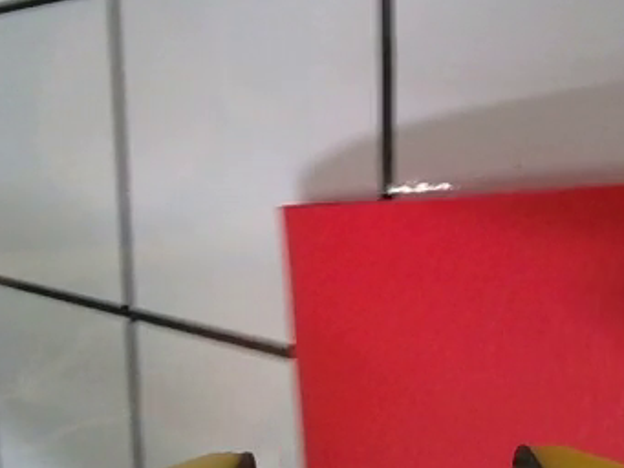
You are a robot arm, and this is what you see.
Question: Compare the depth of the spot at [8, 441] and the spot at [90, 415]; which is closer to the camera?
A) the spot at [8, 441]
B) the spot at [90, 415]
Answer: B

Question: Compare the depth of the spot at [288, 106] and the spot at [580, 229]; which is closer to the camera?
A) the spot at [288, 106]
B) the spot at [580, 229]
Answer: B

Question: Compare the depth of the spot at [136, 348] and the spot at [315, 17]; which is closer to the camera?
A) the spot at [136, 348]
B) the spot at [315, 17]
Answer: B

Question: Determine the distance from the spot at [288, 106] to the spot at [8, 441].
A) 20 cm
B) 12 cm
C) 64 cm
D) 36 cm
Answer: A

